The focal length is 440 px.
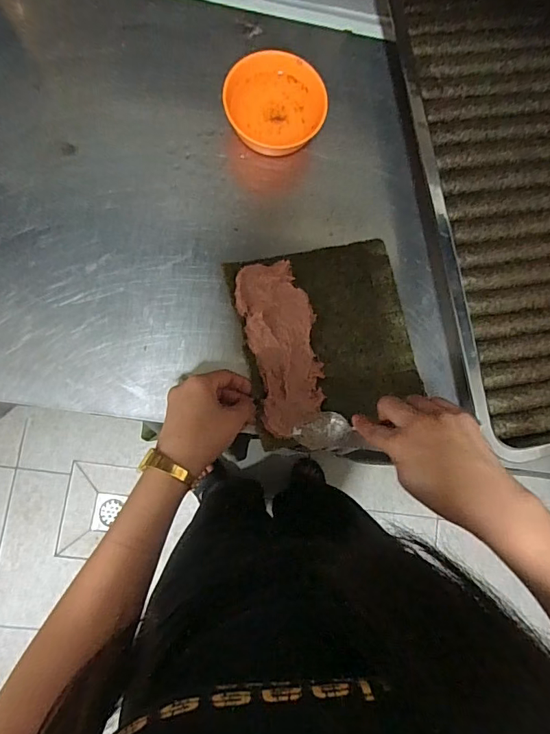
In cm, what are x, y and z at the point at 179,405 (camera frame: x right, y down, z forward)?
(-8.2, 3.3, 37.4)

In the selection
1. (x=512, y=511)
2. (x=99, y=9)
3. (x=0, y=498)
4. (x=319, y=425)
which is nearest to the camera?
(x=512, y=511)

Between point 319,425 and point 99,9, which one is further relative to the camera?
point 99,9

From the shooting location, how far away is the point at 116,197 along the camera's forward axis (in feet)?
1.52

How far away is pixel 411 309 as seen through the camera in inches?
18.93

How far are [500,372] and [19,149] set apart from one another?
54.9cm

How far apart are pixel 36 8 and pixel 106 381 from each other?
418 millimetres

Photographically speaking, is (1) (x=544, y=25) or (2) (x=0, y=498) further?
(2) (x=0, y=498)

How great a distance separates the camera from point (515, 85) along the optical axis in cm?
50.5

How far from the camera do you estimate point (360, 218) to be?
49.6 centimetres

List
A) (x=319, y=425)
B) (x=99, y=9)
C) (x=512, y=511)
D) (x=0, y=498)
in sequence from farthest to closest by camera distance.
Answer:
(x=0, y=498) → (x=99, y=9) → (x=319, y=425) → (x=512, y=511)

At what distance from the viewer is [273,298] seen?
1.492 ft

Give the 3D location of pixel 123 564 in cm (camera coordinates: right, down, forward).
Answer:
(-10.6, 13.8, 30.5)

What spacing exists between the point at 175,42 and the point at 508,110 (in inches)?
14.91

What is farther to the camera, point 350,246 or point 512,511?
point 350,246

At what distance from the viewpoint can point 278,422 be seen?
0.44 metres

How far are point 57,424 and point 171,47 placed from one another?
0.99 m

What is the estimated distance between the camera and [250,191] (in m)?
0.48

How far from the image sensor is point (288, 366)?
44.3 cm

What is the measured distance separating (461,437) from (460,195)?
29.3 cm

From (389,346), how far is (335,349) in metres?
0.06

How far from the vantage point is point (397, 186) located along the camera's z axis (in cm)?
50.3

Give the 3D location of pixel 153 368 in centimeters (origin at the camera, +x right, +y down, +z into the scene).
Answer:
(-12.3, 0.2, 44.5)
